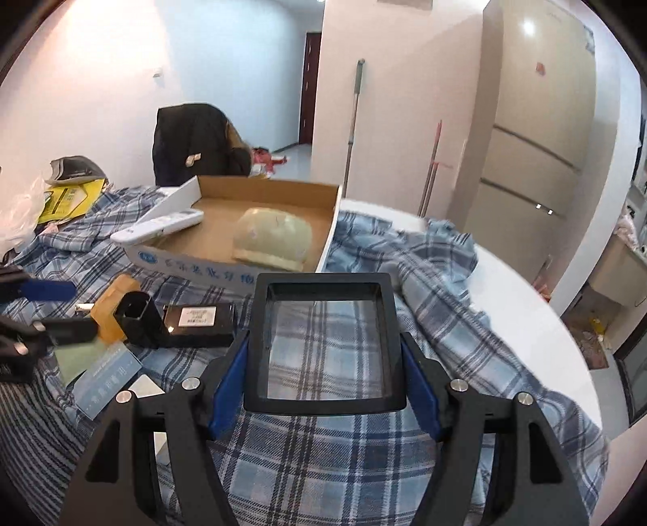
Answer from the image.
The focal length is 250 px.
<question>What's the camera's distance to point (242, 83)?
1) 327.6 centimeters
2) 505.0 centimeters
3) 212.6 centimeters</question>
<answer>3) 212.6 centimeters</answer>
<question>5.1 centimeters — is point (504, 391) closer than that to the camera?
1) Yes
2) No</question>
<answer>2) No</answer>
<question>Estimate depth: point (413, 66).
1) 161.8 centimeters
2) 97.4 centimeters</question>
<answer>2) 97.4 centimeters</answer>
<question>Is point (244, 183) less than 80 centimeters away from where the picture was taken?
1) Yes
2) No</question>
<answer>1) Yes</answer>
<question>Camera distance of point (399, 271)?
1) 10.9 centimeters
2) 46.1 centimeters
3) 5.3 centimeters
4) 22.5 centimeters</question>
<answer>4) 22.5 centimeters</answer>
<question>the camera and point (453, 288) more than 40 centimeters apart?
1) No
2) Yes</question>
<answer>1) No</answer>
